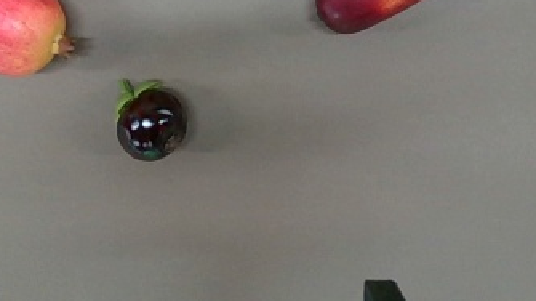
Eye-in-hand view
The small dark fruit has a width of 5.6 cm.
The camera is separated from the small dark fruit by 50.1 cm.
